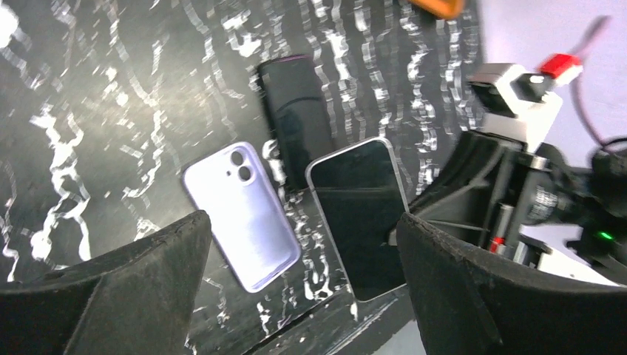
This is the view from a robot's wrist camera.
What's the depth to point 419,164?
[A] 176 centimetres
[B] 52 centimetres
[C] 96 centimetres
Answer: [B]
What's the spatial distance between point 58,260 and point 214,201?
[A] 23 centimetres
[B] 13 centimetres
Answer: [B]
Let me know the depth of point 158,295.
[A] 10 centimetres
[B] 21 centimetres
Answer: [A]
